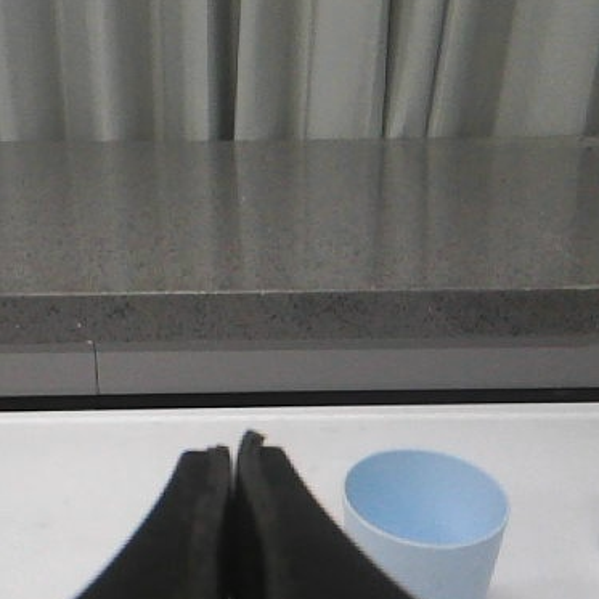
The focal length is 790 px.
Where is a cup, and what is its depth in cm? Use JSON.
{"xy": [426, 522], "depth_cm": 40.8}
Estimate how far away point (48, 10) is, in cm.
111.7
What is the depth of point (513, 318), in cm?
57.5
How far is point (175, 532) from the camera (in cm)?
9.3
